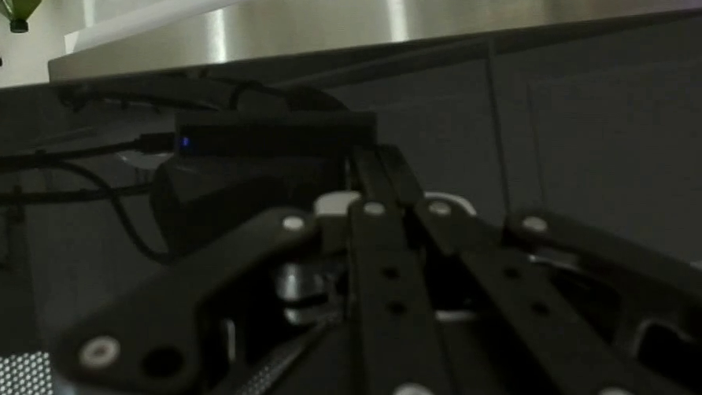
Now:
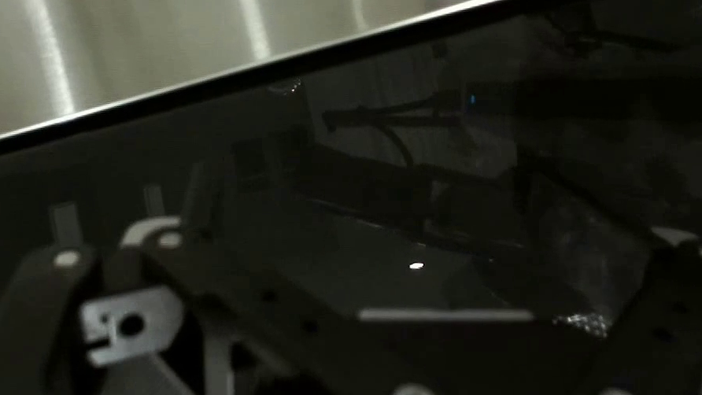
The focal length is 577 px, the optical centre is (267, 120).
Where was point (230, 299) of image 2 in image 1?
on the gripper
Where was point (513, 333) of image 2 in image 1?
on the gripper
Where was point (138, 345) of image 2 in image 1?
on the gripper
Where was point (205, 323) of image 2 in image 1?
on the gripper
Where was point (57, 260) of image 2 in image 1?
on the gripper
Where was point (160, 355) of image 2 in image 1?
on the gripper
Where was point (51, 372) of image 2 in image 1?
on the gripper
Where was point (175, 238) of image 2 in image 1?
on the gripper
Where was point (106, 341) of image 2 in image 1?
on the gripper
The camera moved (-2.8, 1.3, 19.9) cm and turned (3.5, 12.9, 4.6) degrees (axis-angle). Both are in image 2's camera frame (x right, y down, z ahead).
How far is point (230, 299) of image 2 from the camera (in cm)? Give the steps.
In image 1: it moves with the camera, so can't triangulate
Estimated depth ~ 9.0 cm
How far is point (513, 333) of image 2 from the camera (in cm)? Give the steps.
In image 1: it moves with the camera, so can't triangulate
Estimated depth ~ 9.2 cm
